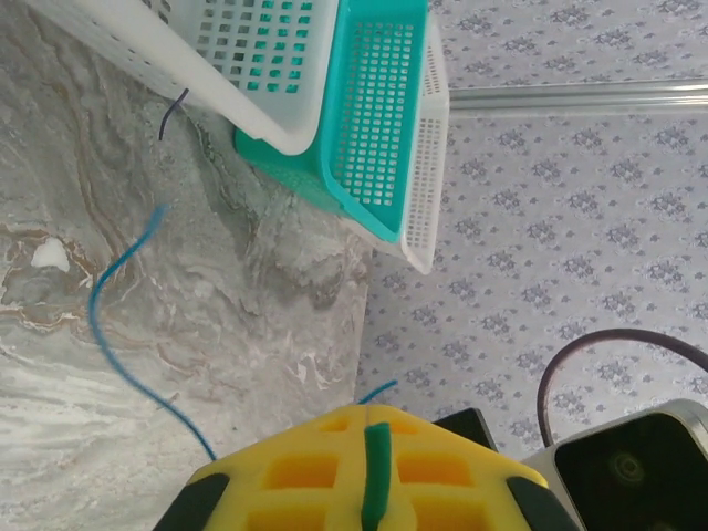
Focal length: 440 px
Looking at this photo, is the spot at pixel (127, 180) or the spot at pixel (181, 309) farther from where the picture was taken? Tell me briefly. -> Farther: the spot at pixel (181, 309)
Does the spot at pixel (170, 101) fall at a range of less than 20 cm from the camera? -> no
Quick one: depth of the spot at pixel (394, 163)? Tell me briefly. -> That's 55.6 cm.
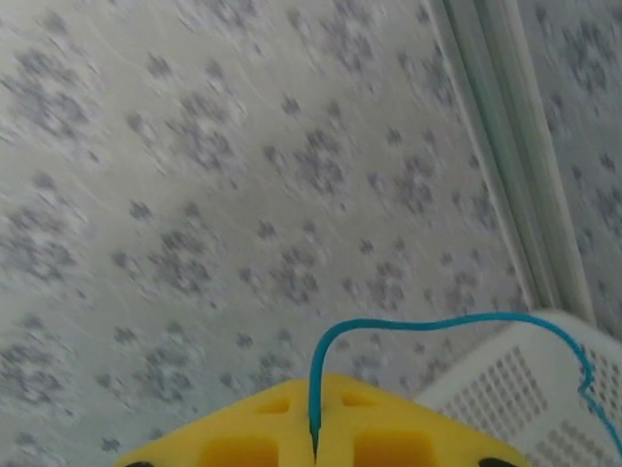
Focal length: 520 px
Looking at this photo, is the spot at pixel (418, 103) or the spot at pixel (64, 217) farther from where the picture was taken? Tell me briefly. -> Farther: the spot at pixel (418, 103)
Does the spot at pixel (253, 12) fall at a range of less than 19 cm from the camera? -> no
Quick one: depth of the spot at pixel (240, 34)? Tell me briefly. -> That's 30.6 cm.
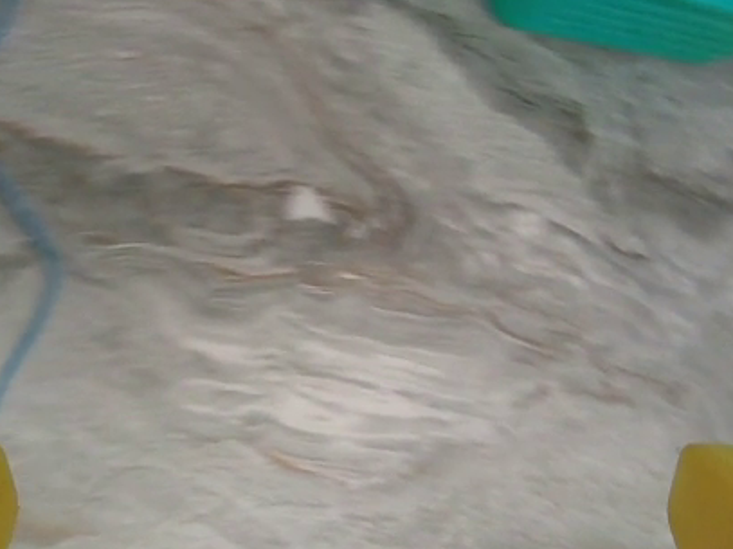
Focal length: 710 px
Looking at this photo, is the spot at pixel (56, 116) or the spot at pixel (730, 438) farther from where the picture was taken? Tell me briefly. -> Farther: the spot at pixel (730, 438)
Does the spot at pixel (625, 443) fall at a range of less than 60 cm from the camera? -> yes
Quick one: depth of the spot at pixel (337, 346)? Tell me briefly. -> That's 31.5 cm.
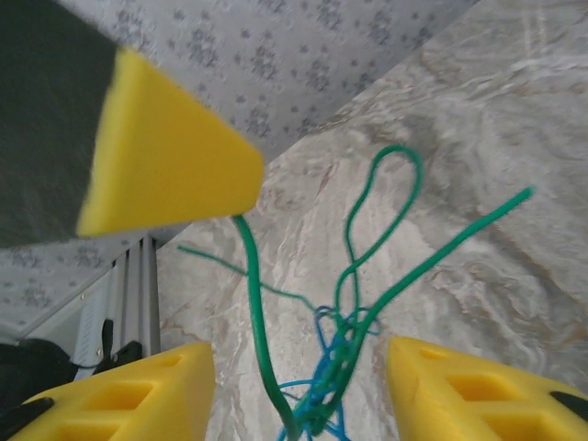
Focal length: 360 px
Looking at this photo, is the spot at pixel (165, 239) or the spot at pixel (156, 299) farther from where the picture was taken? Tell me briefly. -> Farther: the spot at pixel (165, 239)
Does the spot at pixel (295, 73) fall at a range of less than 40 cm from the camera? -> no
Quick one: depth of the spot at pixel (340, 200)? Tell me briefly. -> That's 38.6 cm.
